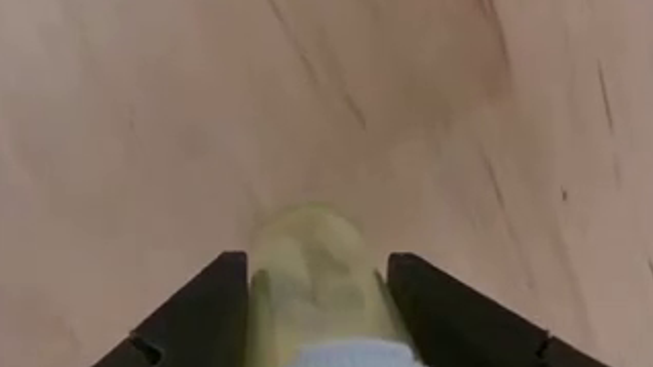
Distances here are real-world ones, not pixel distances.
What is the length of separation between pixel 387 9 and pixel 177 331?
6.6cm

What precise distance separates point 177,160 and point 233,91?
0.02 metres

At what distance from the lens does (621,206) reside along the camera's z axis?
0.13 meters

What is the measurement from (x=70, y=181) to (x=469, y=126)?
0.07 metres

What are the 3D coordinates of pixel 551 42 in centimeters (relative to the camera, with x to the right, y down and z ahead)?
(3.8, -2.4, 11.6)

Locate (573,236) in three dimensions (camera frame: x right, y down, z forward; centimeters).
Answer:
(4.5, 1.0, 12.7)

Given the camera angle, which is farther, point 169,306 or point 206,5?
point 206,5

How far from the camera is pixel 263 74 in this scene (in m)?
0.11

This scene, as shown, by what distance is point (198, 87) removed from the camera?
113mm

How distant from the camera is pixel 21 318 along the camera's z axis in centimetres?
12.3

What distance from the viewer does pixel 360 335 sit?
0.07 m

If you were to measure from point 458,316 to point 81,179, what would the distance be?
0.07 meters

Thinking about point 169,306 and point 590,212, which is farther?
point 590,212

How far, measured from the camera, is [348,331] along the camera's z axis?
0.243 feet

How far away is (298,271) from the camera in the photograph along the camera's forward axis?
3.72 inches

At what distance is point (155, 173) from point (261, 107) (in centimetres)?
2.3

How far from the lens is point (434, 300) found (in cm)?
8.8

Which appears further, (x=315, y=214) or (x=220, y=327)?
(x=315, y=214)

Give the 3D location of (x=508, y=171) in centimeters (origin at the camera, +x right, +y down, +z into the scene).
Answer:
(3.2, -0.2, 12.2)

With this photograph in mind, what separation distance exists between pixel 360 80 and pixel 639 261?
6.3 centimetres

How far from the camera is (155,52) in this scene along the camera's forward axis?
11.1 cm
